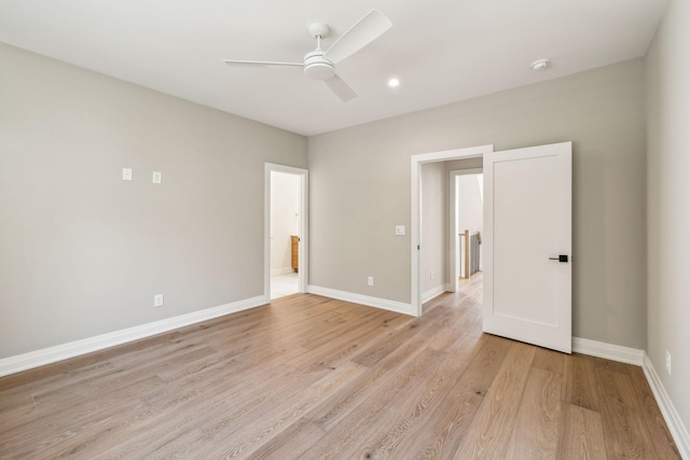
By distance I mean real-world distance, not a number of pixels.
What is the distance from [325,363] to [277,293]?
2.69m

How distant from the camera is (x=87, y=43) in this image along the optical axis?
96.0 inches

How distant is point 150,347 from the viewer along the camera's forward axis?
2990mm

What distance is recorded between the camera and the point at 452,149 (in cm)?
362

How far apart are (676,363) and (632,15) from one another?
2303mm

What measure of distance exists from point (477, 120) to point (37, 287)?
15.1ft

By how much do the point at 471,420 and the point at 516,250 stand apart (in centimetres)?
183

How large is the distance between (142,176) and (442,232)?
4.41 meters

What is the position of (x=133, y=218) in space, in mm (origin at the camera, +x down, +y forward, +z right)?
(-123, 3139, -2205)

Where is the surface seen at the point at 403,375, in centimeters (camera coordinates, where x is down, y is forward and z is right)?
(119, 247, 48)

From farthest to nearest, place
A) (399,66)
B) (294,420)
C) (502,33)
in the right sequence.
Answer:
(399,66) > (502,33) > (294,420)

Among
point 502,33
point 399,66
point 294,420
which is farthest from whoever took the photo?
point 399,66

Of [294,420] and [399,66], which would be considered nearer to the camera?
[294,420]

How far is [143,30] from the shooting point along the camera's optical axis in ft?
7.43

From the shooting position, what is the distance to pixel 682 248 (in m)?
1.70

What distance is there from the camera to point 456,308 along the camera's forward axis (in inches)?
169

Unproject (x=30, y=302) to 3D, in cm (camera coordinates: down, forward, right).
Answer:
(62, 257, -268)

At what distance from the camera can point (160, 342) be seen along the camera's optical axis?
10.2 ft

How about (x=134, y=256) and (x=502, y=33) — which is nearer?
(x=502, y=33)

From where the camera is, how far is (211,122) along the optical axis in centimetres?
379

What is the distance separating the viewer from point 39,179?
8.52 feet

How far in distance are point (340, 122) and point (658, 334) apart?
3964mm
